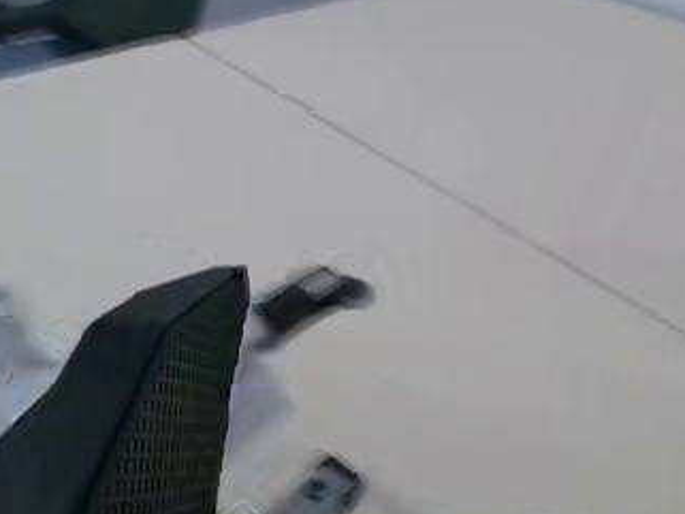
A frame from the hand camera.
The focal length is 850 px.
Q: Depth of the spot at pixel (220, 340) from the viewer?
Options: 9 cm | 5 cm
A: 9 cm
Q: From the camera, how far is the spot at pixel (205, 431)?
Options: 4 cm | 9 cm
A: 9 cm
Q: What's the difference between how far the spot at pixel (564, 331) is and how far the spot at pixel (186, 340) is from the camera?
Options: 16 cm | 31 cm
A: 31 cm
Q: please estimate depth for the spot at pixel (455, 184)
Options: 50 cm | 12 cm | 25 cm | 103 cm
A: 50 cm
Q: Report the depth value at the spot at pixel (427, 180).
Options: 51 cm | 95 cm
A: 51 cm
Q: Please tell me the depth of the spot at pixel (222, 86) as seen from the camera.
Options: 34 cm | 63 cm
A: 63 cm
